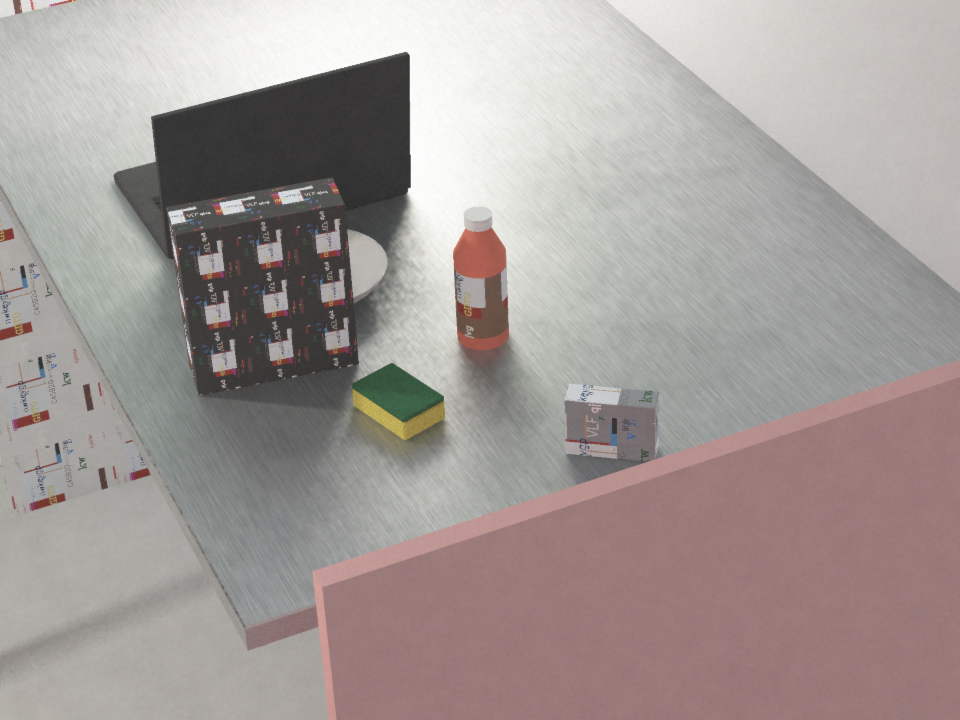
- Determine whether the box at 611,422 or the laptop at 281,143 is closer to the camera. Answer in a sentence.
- Between the box at 611,422 and the laptop at 281,143, the one more in the foreground is the box.
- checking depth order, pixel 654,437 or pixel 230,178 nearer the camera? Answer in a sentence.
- Between pixel 230,178 and pixel 654,437, the nearer to the camera turns out to be pixel 654,437.
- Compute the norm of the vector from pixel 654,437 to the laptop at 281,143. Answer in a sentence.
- A string stretched from pixel 654,437 to the laptop at 281,143 would measure 2.0 feet.
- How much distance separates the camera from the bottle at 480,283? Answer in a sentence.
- In camera coordinates, the bottle at 480,283 has a depth of 7.3 feet.
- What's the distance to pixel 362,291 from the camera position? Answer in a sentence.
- The estimated depth of pixel 362,291 from the camera is 7.6 feet.
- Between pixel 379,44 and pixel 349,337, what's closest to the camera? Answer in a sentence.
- Between pixel 349,337 and pixel 379,44, the nearer to the camera turns out to be pixel 349,337.
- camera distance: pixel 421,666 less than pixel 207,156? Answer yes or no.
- Yes
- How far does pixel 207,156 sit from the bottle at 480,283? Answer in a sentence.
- In the real scene, the bottle at 480,283 and pixel 207,156 are separated by 1.2 feet, point to point.
